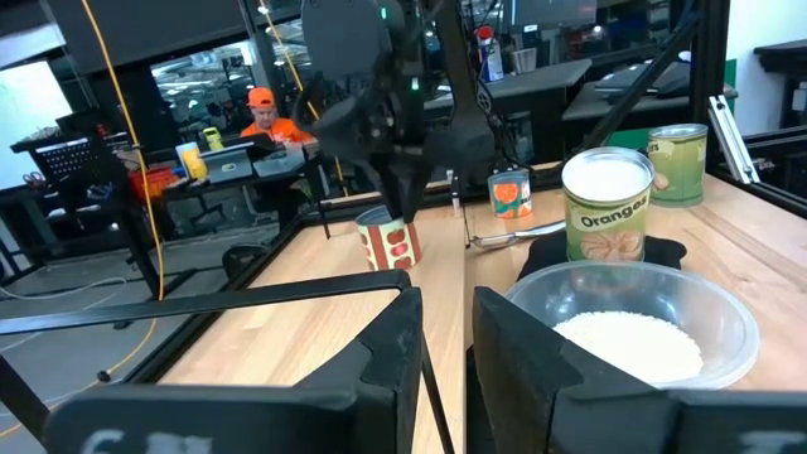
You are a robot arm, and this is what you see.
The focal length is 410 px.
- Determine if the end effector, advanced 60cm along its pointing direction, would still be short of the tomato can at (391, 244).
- no
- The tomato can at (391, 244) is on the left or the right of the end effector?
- Easy: left.
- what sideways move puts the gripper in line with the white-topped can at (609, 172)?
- From here, 15.4cm right.
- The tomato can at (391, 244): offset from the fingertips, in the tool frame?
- The gripper should go 2.9cm left, 11.1cm down and 32.1cm forward.
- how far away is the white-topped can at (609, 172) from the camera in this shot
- The white-topped can at (609, 172) sits about 33.1cm away.
